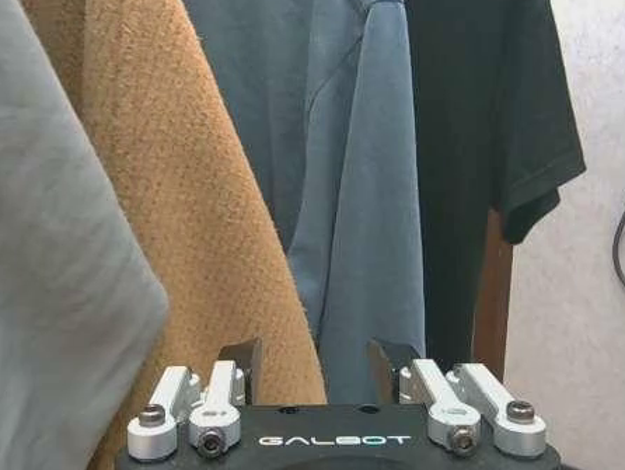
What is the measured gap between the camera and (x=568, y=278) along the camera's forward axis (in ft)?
5.155

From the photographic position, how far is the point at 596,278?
60.29 inches

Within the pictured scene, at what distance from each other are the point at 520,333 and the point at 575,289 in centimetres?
21.0

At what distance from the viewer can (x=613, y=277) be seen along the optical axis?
150.6cm

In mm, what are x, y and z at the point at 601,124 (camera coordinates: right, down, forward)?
(754, -289, 1460)

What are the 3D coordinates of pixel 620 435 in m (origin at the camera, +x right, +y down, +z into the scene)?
(0.857, 0.560, 1.568)

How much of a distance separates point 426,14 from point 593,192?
3.923ft

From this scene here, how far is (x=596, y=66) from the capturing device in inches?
56.91

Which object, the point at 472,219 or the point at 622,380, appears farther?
the point at 622,380

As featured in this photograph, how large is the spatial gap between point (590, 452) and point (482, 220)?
1436 millimetres

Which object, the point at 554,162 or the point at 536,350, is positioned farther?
the point at 536,350

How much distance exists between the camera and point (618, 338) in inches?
60.10

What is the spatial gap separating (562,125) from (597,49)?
1152mm

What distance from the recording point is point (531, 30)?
1.562 feet

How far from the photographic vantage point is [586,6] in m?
1.433

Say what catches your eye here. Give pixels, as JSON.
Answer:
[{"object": "tan coat", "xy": [167, 167]}]

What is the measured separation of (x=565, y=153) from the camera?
482 mm
